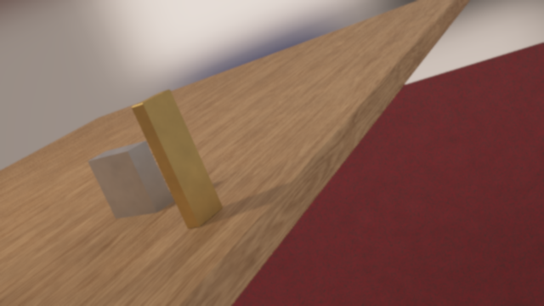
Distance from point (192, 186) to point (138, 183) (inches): 4.7
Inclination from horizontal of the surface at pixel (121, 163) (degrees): 90
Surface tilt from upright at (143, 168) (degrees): 0
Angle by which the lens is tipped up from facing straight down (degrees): 77
